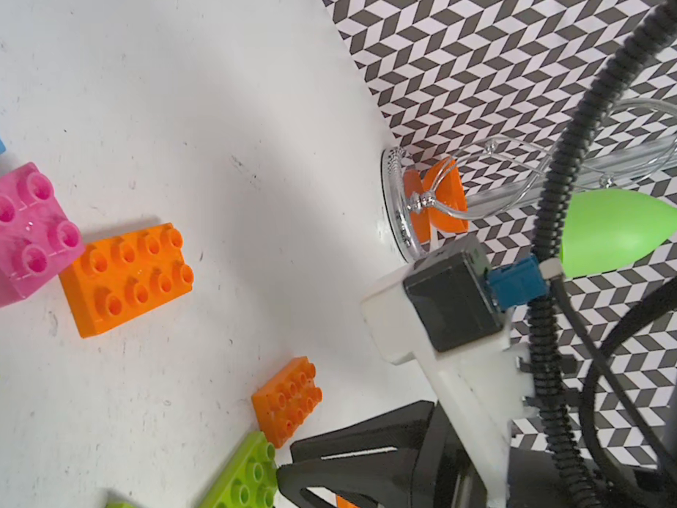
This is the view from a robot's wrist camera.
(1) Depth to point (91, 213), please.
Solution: approx. 7.6 in
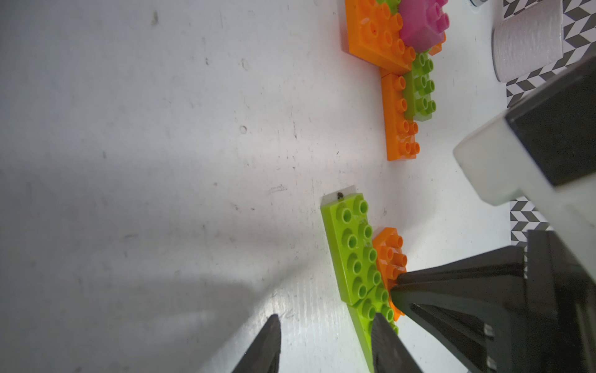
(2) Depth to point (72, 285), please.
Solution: approx. 2.6 in
